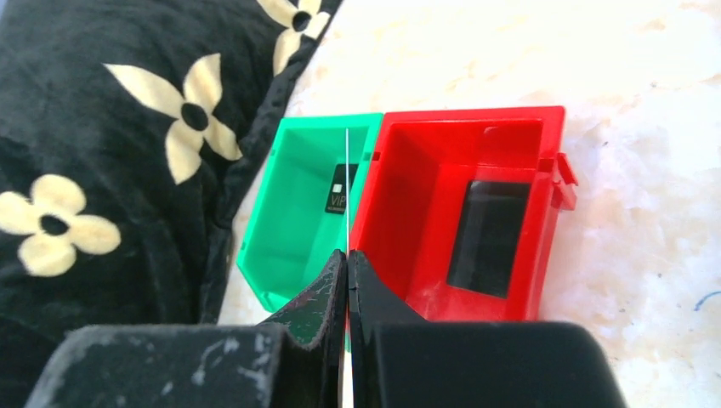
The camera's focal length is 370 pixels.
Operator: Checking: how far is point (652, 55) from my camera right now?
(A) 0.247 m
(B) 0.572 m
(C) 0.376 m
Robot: A
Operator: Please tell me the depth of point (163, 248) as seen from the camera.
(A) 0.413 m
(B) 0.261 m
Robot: A
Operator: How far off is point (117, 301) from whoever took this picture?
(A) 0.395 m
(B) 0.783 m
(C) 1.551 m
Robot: A
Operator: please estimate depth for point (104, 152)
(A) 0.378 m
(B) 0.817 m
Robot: A
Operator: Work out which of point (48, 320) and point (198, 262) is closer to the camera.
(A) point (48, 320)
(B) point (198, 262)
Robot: A
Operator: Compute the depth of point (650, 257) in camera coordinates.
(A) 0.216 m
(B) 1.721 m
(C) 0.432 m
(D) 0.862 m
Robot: A
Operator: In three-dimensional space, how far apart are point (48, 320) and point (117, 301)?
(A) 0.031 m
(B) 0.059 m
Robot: B
